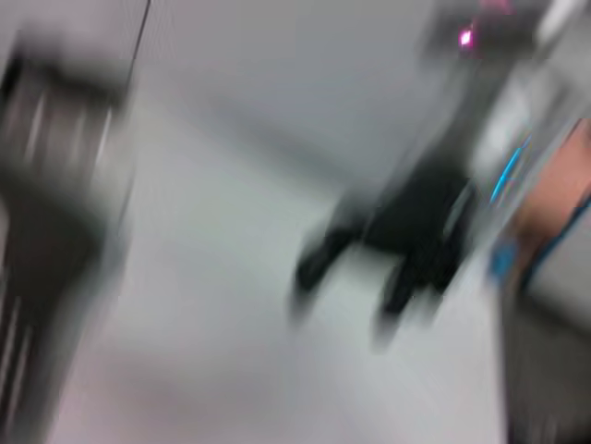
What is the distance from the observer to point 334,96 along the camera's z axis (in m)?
0.74

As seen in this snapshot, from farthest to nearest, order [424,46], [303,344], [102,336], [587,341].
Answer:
[587,341]
[424,46]
[303,344]
[102,336]

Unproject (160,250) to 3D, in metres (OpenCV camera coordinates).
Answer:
(-0.138, 0.027, 0.603)

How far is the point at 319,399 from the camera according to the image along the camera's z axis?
529mm

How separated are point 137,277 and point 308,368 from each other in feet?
0.63

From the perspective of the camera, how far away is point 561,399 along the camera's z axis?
1.99m

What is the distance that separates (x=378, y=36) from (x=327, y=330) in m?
0.36

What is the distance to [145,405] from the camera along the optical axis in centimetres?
44.7

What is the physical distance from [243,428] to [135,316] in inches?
5.56

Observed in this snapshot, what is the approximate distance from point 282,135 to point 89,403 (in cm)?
46.1

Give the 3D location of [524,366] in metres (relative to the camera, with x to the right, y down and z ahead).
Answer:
(0.838, 0.503, 2.020)

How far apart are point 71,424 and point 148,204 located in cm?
30.0

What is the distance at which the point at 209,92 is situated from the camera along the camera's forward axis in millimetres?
771

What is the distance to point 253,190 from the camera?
2.606 feet

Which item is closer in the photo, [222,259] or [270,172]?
[222,259]

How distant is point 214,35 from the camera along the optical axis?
0.73 metres

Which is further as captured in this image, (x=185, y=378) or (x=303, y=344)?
(x=303, y=344)

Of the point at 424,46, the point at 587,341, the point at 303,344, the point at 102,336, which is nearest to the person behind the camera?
the point at 102,336

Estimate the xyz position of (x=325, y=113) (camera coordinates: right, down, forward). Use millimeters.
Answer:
(49, -151, 756)

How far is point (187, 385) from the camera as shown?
0.48 m

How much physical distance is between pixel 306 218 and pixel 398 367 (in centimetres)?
26.1

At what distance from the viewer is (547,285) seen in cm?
221.6

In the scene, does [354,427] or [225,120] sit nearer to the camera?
[354,427]
